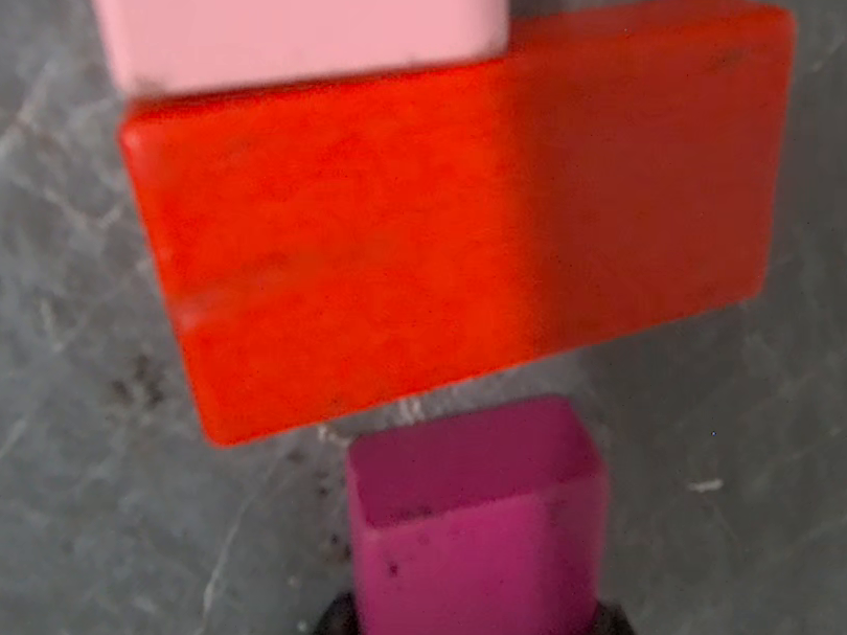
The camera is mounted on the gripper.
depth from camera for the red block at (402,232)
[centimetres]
Somewhere near 5.8 cm.

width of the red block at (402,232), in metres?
I'd estimate 0.027 m.

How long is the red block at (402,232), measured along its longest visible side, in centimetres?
around 5.7 cm

